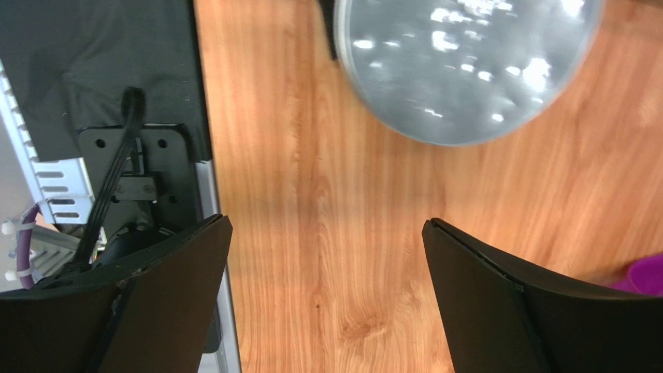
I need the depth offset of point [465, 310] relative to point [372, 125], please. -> About -0.122 meters
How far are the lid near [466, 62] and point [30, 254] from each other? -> About 0.329 meters
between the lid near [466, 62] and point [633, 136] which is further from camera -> Point [633, 136]
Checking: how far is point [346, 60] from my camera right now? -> About 0.114 meters
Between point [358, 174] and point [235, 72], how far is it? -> About 0.106 meters
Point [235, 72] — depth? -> About 0.211 meters
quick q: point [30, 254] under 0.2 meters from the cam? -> Nope
